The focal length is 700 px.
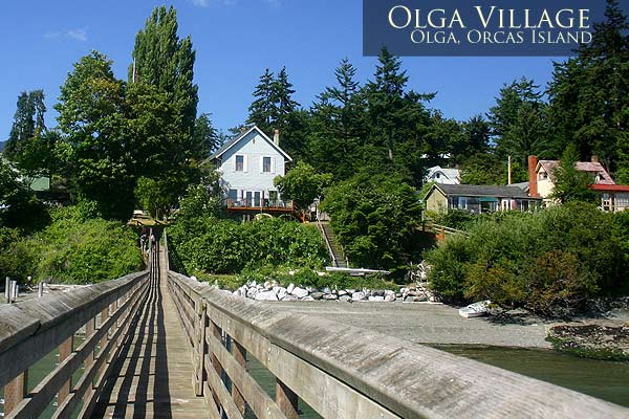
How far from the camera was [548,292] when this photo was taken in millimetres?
33750

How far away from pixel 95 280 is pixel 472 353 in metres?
20.5

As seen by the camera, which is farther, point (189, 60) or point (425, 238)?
point (189, 60)

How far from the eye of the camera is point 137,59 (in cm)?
5772

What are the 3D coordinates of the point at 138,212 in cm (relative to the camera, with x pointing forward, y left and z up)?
(6938, 1741, -26)

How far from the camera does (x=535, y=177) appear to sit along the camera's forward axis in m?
59.7

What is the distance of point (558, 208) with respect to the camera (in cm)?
3897

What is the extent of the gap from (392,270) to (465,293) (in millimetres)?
9403

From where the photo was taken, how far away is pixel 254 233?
4425cm

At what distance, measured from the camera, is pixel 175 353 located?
10.1 m

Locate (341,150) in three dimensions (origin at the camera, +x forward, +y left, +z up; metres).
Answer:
(69.19, -2.64, 5.86)

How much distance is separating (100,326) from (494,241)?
32.6 metres

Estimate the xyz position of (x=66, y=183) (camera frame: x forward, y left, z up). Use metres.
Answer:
(59.56, 21.11, 2.19)

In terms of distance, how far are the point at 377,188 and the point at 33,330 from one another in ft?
147

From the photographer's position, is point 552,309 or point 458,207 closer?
point 552,309

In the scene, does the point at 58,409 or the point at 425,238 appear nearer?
the point at 58,409

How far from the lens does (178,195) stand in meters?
52.5

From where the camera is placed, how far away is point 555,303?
116 ft

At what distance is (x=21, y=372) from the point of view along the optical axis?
7.58ft

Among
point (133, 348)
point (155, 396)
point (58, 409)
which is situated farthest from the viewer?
point (133, 348)

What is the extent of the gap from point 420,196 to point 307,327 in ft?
199

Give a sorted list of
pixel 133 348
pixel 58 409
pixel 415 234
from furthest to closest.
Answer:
pixel 415 234 → pixel 133 348 → pixel 58 409

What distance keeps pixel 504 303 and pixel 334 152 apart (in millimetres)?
36275
